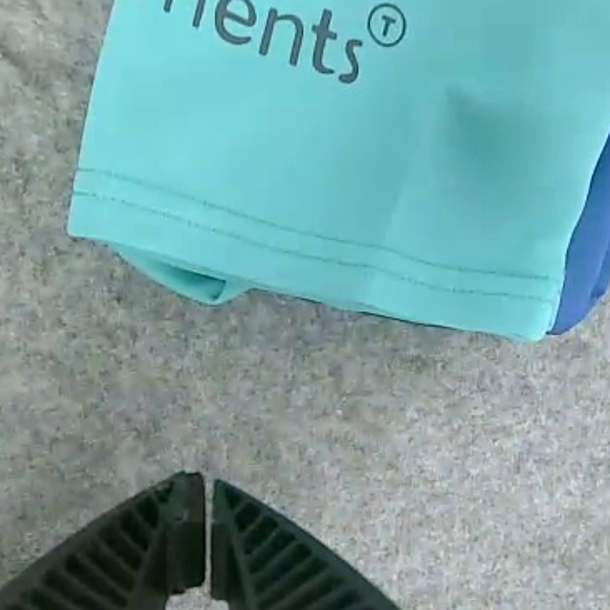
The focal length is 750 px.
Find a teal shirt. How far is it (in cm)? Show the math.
Pixel: (372, 144)
Endpoints: (92, 99), (598, 155)
Size in the image = sqrt((598 - 92)**2 + (155 - 99)**2) = 509 px
Actual size ~ 13.6 cm
Depth = focal length * actual size / size in the image = 750 * 13.6 / 509 = 20.0 cm
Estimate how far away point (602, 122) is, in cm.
20.4
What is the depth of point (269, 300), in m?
0.253
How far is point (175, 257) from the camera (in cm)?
20.2
